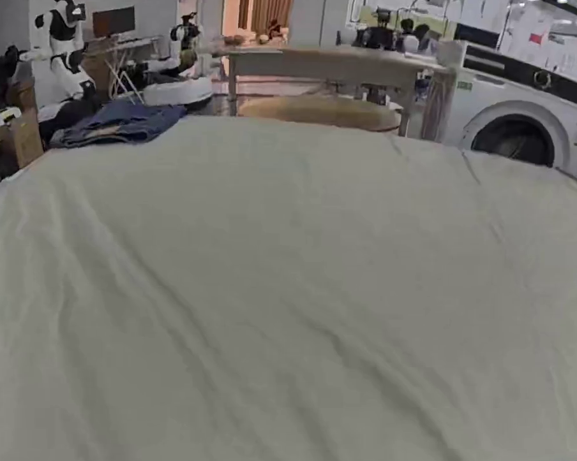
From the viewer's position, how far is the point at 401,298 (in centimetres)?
33.9

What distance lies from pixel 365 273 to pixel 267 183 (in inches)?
9.95

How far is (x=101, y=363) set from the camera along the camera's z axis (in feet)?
0.900

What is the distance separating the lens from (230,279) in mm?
364

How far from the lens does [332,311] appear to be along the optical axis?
324 mm

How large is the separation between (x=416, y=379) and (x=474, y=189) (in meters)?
0.463

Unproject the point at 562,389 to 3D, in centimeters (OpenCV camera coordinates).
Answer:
(23.9, 13.1, 23.3)

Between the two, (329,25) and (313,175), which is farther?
(329,25)

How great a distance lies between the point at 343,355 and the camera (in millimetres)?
279

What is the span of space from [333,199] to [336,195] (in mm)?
15

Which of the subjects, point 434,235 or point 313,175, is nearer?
point 434,235

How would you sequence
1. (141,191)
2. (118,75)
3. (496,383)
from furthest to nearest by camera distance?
1. (118,75)
2. (141,191)
3. (496,383)

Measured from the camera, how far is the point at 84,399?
24.5cm

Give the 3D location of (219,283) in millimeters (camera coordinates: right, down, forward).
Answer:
(-69, 50, 359)

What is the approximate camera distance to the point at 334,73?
51.97 inches

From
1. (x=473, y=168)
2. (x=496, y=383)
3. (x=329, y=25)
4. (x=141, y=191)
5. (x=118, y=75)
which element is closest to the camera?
(x=496, y=383)

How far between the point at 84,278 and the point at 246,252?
0.186 metres

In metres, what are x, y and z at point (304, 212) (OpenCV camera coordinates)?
(0.020, -0.025, 0.488)

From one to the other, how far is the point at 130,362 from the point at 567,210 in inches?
29.66

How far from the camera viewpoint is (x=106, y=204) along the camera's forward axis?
0.517 m

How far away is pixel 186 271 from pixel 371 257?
0.201 metres

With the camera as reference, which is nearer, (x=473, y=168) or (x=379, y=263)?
(x=379, y=263)

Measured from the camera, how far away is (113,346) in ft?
0.955
